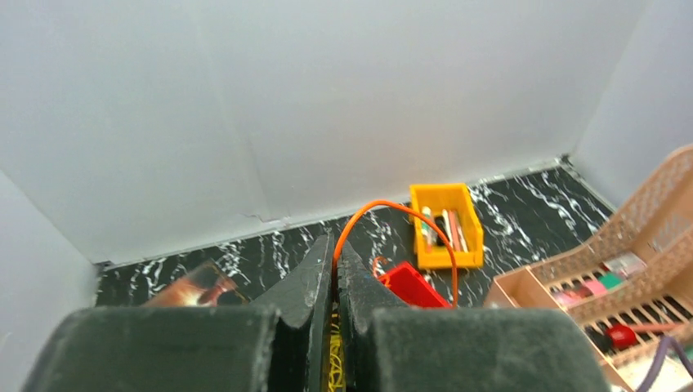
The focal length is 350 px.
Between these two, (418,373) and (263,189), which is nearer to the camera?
(418,373)

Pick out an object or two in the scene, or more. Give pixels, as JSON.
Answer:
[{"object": "thin orange wire", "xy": [389, 203]}]

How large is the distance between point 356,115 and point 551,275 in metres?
0.463

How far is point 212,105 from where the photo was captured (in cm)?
61.4

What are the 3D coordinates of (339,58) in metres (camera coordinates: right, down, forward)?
(-0.001, -0.245, 0.612)

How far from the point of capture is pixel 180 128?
626 mm

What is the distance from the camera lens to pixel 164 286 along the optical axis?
0.714m

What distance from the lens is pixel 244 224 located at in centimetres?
80.0

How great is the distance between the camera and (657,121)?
68.7 cm

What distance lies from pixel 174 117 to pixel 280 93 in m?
0.188

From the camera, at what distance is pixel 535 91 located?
755 mm

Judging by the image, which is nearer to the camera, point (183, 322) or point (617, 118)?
point (183, 322)

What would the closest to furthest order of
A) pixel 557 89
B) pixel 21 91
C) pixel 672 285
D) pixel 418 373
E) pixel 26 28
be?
pixel 418 373
pixel 26 28
pixel 21 91
pixel 672 285
pixel 557 89

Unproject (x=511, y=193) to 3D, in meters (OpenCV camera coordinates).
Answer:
(0.405, -0.013, 0.829)

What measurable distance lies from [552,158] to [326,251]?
970 mm

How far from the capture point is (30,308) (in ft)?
1.921

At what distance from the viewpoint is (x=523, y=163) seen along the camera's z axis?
89.0 cm

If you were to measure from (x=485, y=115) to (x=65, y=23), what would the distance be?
75.4 cm
